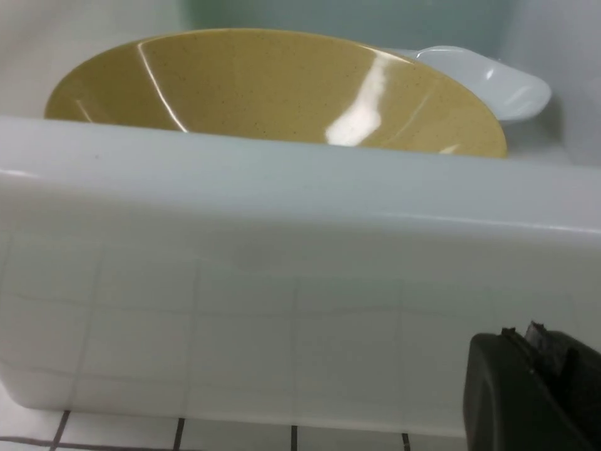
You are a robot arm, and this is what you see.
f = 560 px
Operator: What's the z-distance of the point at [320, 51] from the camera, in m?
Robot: Depth: 0.368 metres.
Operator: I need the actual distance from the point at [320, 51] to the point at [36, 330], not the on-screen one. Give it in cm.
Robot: Straight line: 25.0 centimetres.
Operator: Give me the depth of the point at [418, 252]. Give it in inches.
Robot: Close to 5.2 inches.
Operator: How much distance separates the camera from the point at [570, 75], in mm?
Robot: The depth is 467 millimetres.
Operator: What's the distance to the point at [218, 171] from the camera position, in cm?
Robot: It's roughly 13.3 centimetres from the lens.
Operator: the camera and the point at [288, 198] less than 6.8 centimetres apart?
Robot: No.
